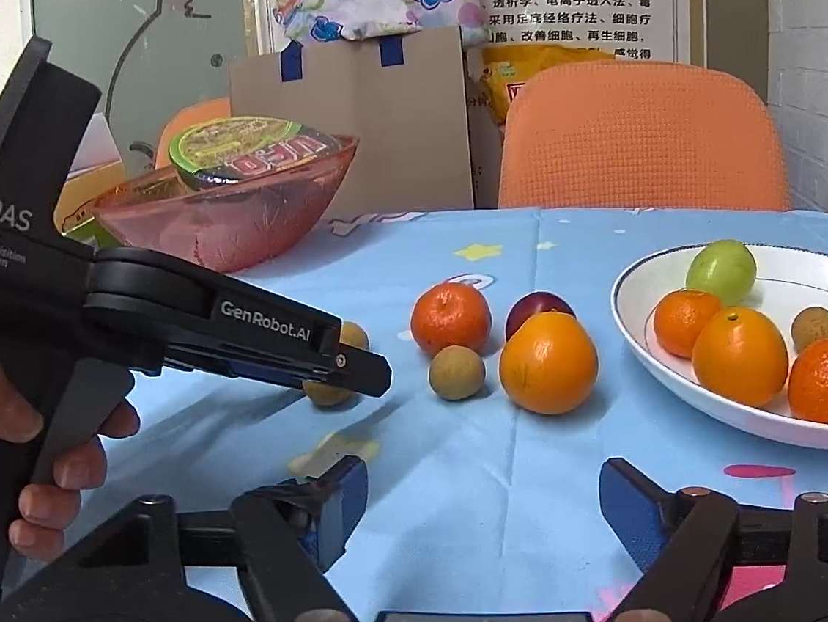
For someone behind the camera facing the same way, is the tangerine at x=547, y=368 on their left-hand side? Return JSON.

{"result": "no"}

Name the side of the tangerine at x=547, y=368 where the orange at x=738, y=355 is, left or right. Return JSON.

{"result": "right"}

Rejecting the object shown lower in the frame, which of the tangerine at x=547, y=368 or the green fruit at x=722, y=269 would be chosen? Return JSON.

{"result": "the green fruit"}

To centre the green fruit at x=722, y=269 in the frame, would a right or left pan of the camera help? Return JSON.

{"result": "right"}

If the orange at x=738, y=355 were dragged vertically to the bottom of the photo, would the bottom-right quarter contain it? Return JSON.

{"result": "yes"}

